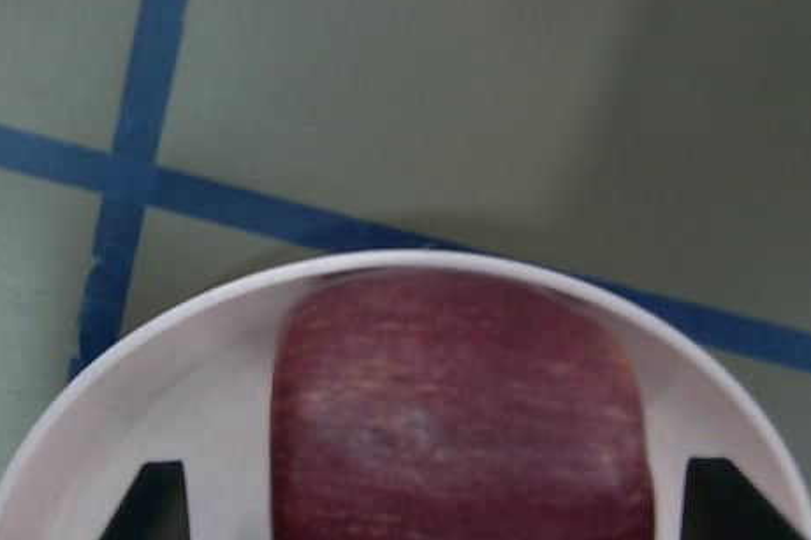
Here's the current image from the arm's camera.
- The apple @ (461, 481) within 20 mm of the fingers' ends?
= No.
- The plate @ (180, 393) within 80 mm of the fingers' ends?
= Yes.
